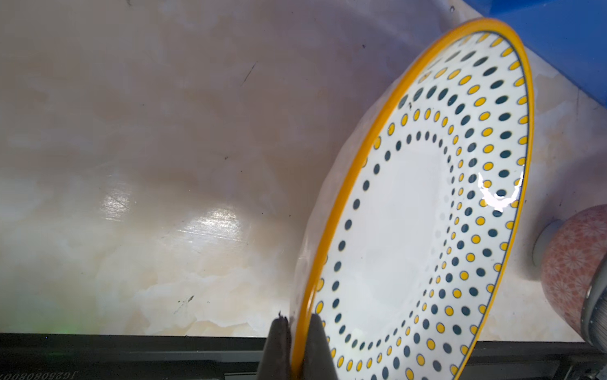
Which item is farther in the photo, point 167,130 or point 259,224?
point 259,224

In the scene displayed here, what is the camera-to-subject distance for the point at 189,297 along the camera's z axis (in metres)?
0.17

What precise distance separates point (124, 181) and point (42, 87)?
5.1 cm

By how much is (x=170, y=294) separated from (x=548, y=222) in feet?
1.09

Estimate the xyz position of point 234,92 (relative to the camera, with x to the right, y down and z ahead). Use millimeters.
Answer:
(-38, -49, 145)

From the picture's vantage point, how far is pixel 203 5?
12.9 cm

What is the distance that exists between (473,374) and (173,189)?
0.33 metres

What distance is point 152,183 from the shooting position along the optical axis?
14.4cm

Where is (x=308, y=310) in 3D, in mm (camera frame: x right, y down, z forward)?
(1, 31, 77)

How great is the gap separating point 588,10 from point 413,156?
112mm

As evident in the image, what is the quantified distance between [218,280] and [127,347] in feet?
0.20

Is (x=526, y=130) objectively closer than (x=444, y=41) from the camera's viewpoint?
No

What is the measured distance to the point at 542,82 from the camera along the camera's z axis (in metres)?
0.22

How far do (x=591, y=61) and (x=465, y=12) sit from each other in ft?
0.31

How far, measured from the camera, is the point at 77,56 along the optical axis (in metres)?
0.12

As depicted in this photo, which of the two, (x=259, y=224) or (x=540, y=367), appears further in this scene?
(x=540, y=367)

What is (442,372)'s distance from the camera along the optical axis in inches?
7.51

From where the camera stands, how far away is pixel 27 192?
0.411 ft

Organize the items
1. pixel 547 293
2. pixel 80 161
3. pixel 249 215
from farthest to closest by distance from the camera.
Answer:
pixel 547 293 > pixel 249 215 > pixel 80 161

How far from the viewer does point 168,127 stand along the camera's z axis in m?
0.14

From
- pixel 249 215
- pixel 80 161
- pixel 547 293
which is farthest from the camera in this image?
pixel 547 293

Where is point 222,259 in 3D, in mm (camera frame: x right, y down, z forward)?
(-51, 40, 169)

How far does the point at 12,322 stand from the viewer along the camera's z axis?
0.14m
